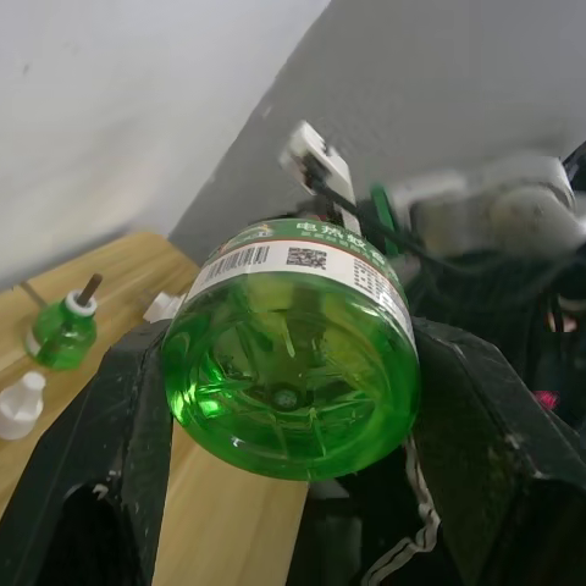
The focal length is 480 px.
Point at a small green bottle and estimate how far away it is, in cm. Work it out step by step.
Location: (61, 336)
Endpoints: (49, 305), (96, 337)
Size in the image = √((96 - 49)² + (337 - 305)²) = 57 px
True size ≈ 4.0 cm
Distance from the camera = focal length × true size / size in the image = 480 × 4.0 / 57 = 33.7 cm
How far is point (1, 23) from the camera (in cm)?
23.7
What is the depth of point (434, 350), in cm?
8.1
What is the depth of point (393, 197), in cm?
33.8
